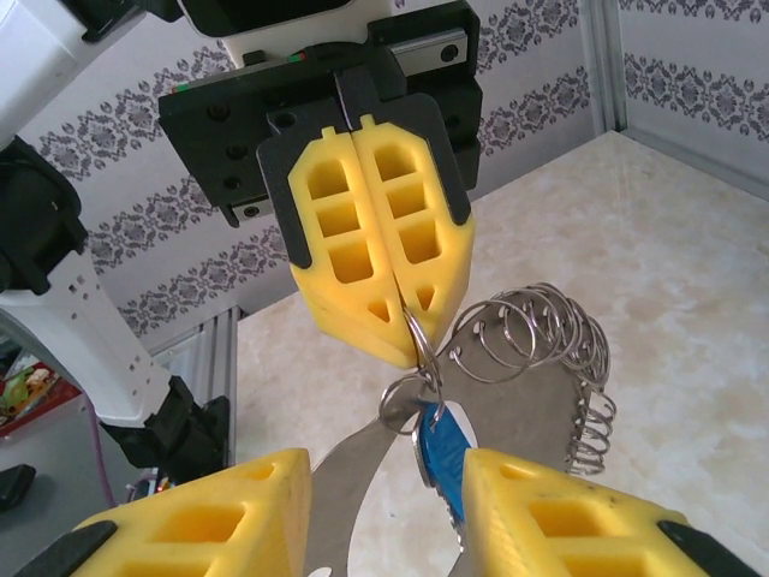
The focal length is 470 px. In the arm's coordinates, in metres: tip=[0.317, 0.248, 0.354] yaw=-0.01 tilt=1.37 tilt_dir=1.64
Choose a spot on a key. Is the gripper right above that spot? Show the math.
Key: at (441, 448)
Going straight down, the gripper lands: below the image
Error right in the image ~ 0.003 m
Error up in the image ~ 0.025 m
Image right, in the arm's axes = (cos(yaw), sin(yaw)) = (cos(-0.01), sin(-0.01)) = (1.000, -0.010)
Image up, in the arm's axes = (-sin(yaw), cos(yaw)) = (0.010, 1.000)
Move = error right * image right + error up * image up = 0.003 * (1.000, -0.010) + 0.025 * (0.010, 1.000) = (0.003, 0.025) m
Target = tip + move = (0.317, 0.248) + (0.003, 0.025) = (0.320, 0.273) m
Length of the move = sqrt(0.003**2 + 0.025**2) = 0.025 m
Lined up (within 0.02 m)? 0.025 >= 0.02, so no
